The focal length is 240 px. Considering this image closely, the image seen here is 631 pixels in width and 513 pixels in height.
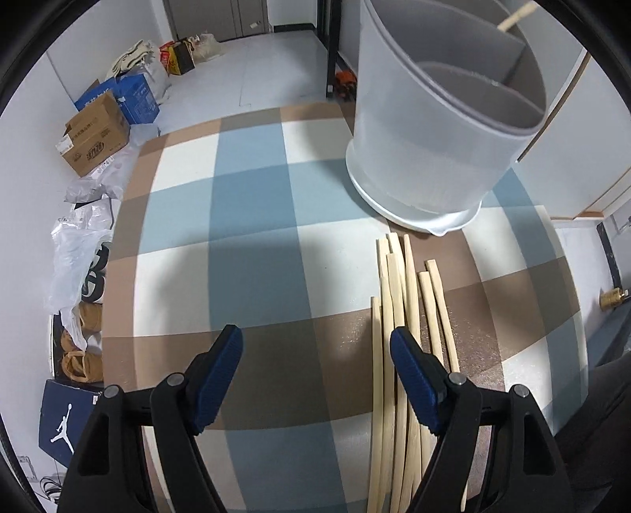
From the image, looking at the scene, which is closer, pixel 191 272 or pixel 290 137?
pixel 191 272

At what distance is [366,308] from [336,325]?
2.1 cm

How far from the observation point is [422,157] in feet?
0.335

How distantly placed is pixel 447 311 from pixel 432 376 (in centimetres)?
8.3

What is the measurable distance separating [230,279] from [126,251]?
102 millimetres

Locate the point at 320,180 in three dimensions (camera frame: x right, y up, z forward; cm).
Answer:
(0.4, 7.0, 18.1)

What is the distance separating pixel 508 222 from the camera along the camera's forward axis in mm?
171

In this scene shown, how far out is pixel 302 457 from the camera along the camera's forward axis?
11.1 cm

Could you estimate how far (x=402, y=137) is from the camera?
10.0 centimetres

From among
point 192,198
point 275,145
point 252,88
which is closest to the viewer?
point 192,198

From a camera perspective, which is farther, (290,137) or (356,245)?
(290,137)

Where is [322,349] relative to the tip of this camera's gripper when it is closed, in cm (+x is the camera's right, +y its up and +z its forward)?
(0.5, -1.2, 0.6)

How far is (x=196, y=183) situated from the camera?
17.9 centimetres

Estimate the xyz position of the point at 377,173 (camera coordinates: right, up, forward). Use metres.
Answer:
(0.038, 0.058, 0.136)

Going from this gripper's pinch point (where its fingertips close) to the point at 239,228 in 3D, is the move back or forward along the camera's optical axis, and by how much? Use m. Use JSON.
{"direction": "forward", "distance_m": 0.034}

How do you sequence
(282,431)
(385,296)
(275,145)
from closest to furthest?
(282,431)
(385,296)
(275,145)

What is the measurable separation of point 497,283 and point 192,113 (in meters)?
1.250

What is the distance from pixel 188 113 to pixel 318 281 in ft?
3.884

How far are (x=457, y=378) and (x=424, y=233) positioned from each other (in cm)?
12.0

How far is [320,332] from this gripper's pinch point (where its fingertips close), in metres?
0.011

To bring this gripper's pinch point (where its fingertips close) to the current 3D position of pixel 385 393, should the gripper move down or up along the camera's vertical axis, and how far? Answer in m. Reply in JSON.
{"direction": "down", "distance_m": 0.038}

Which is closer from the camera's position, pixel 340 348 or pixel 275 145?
pixel 340 348

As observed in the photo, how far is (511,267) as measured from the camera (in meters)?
0.155

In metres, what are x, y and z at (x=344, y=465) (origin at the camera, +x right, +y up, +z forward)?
(0.018, -0.116, 0.109)

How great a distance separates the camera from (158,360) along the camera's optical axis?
129mm

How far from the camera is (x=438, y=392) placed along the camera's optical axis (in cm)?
6.5

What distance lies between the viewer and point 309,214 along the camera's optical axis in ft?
0.555
